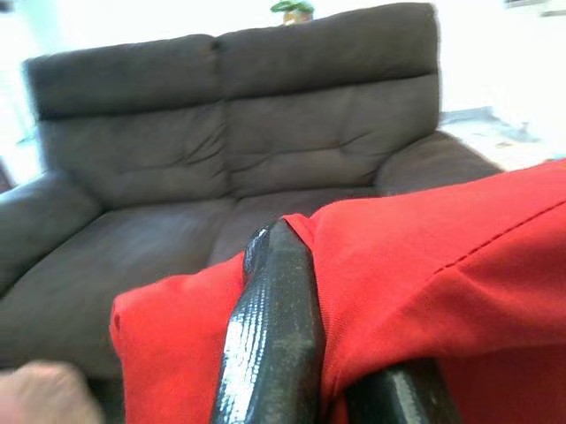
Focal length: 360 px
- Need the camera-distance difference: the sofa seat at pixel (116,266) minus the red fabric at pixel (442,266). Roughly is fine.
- 0.81 metres
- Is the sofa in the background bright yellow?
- No, it is dark grey.
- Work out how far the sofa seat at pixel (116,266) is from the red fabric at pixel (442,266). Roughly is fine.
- 0.92 metres
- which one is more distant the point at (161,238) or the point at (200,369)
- The point at (161,238)
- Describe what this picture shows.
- A black gripper holds a piece of red cloth in front of a dark grey two-seat sofa in a bright room, with part of a potted plant visible behind the sofa.
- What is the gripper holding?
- A piece of red fabric.
